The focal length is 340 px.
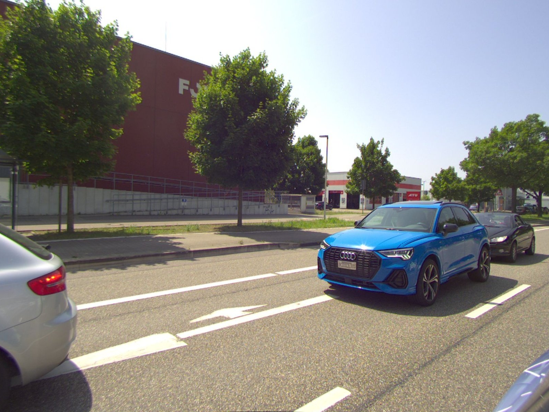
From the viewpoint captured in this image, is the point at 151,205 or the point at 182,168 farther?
the point at 182,168

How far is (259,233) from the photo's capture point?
15.0 m

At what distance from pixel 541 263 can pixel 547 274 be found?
194 centimetres

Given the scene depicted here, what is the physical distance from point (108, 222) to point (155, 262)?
31.5 ft

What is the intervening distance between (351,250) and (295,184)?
3472 cm

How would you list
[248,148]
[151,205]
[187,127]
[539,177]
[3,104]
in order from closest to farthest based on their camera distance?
[3,104], [248,148], [187,127], [151,205], [539,177]

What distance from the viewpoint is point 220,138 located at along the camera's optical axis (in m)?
15.5

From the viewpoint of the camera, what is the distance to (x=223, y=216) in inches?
934

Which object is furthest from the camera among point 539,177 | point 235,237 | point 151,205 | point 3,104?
point 539,177

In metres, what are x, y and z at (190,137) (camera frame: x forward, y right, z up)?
(17.04, -4.23, 3.32)

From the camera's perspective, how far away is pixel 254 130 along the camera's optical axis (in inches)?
583

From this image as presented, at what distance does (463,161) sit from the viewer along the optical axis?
122 feet

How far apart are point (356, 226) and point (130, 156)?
2184 centimetres

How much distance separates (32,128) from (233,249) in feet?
22.9

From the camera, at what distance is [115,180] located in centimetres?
2371

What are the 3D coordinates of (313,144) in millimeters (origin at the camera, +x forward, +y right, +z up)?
(42779, 4792, 7432)

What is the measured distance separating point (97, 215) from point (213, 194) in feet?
35.2

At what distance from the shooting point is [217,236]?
1265cm

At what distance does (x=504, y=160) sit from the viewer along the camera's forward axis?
3444 centimetres

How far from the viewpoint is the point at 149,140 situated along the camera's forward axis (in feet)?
82.8

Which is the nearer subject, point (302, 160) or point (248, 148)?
point (248, 148)

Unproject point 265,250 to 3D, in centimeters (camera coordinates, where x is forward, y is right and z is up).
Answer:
(1128, -31, -142)
